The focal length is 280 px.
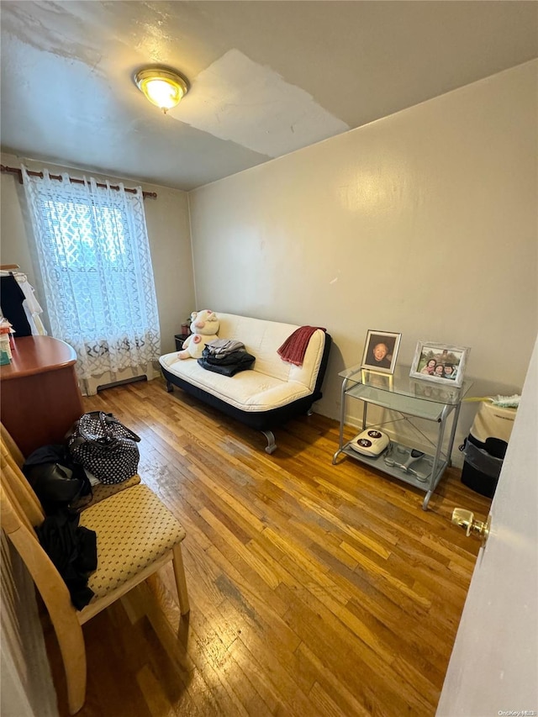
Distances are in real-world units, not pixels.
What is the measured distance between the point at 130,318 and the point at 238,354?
161 centimetres

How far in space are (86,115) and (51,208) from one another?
4.24 ft

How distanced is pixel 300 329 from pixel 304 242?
82 centimetres

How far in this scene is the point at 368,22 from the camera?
1216 mm

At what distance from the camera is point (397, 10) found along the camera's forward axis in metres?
1.16

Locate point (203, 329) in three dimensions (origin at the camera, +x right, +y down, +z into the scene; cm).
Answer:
(-77, -34, 330)

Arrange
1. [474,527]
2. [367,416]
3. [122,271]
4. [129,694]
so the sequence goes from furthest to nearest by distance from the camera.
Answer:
[122,271]
[367,416]
[129,694]
[474,527]

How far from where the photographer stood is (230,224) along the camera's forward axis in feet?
10.8

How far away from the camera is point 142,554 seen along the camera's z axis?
3.31ft

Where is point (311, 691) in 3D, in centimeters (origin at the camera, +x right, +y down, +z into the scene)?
(15, 116, 99)

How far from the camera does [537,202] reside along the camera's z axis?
1560mm

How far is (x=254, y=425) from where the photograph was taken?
7.39 feet

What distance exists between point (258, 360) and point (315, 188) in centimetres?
165

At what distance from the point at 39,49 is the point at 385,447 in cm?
304

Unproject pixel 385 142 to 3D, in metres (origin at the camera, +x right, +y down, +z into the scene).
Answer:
(0.83, -1.53, 2.01)

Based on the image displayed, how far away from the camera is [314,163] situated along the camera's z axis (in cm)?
240

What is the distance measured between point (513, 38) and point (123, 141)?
8.41 feet

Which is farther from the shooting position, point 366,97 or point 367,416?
point 367,416

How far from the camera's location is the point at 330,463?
216cm

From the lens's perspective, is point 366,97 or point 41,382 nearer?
point 41,382

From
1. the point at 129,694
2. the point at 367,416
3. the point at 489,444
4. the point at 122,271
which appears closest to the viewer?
the point at 129,694

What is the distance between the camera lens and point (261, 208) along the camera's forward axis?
2.92 meters

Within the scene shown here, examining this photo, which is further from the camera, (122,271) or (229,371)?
(122,271)
